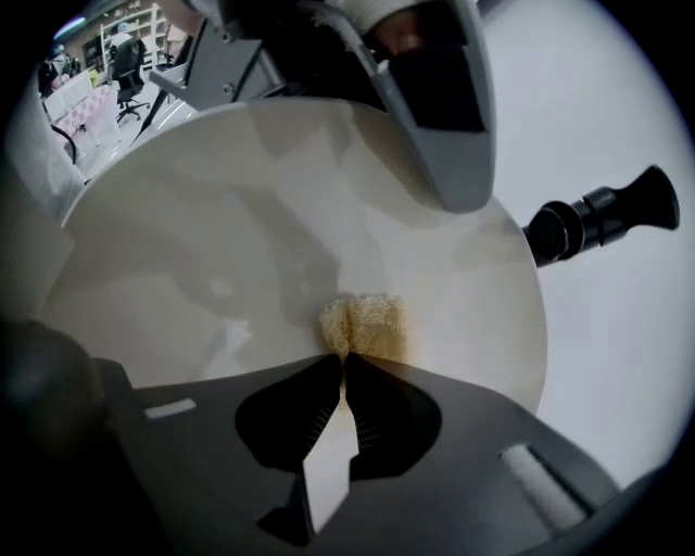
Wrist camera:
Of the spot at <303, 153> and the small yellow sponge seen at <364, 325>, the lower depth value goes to the spot at <303, 153>.
